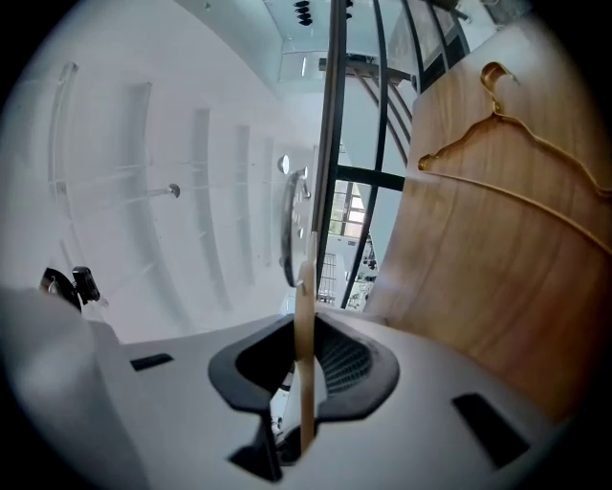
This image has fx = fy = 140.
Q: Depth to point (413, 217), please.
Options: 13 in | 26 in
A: 13 in
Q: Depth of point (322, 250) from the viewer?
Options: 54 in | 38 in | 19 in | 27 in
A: 27 in
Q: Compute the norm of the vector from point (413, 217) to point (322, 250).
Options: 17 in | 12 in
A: 17 in
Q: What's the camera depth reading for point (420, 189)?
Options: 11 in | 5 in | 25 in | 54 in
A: 11 in
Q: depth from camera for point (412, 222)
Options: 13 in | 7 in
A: 13 in
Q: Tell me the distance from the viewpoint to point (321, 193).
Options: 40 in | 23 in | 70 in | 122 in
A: 23 in
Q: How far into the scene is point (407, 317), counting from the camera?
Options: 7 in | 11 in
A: 11 in
